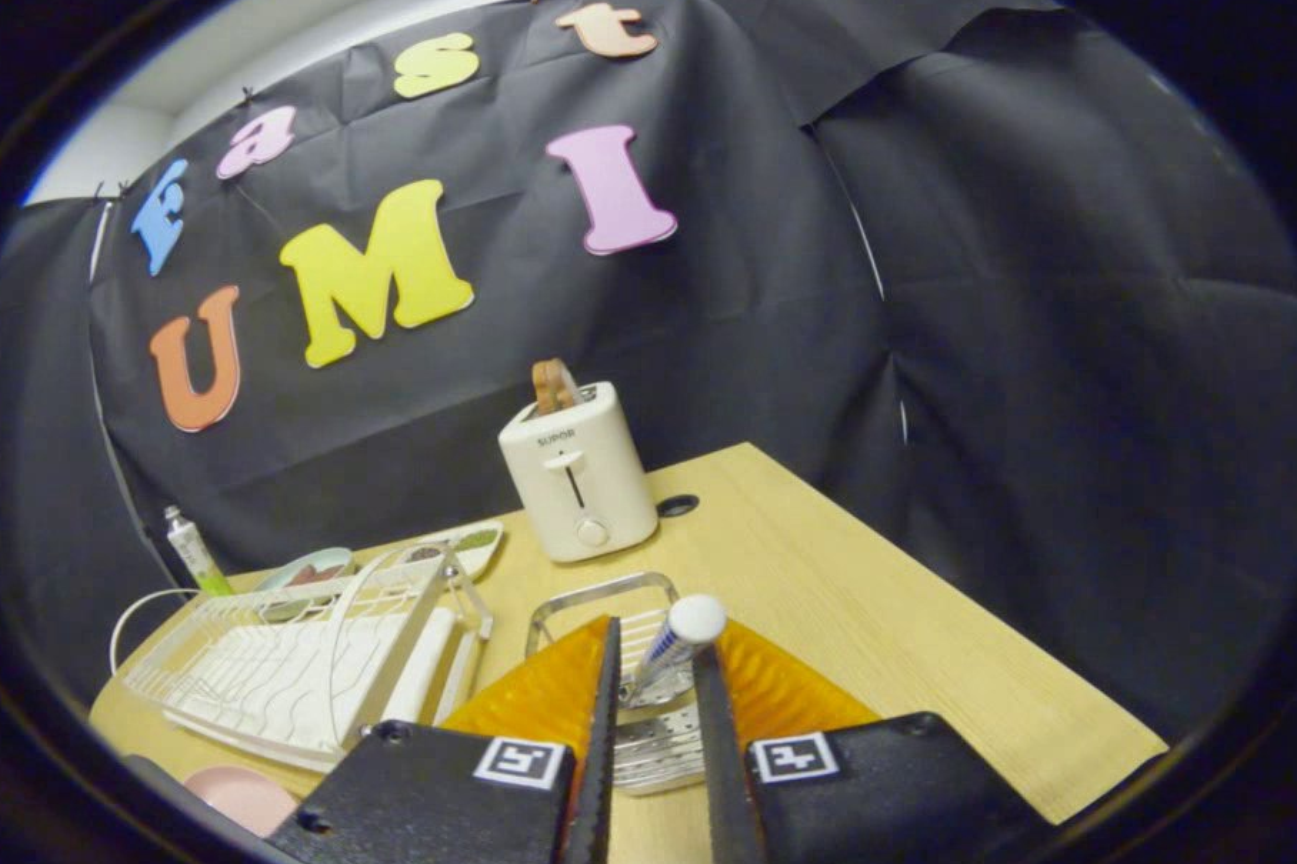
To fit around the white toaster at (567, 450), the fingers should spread 12.0 cm.
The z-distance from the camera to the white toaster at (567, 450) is 41.1 cm.
